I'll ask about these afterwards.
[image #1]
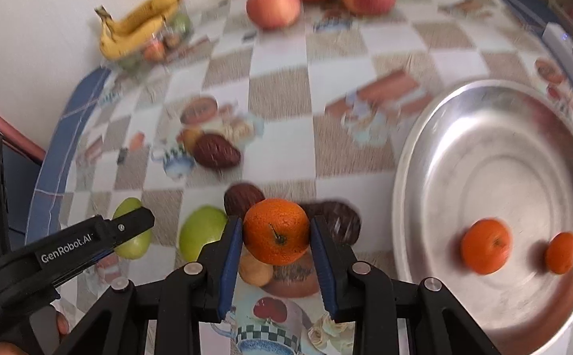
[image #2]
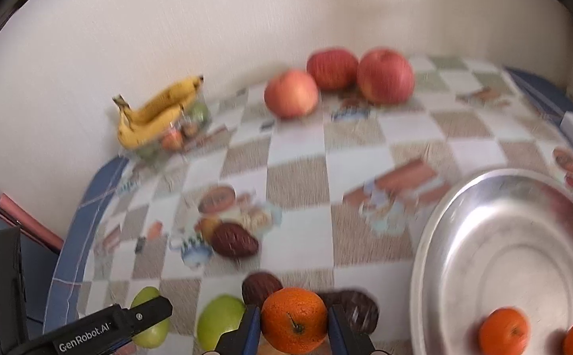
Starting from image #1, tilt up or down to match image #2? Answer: up
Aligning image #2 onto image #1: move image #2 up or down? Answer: up
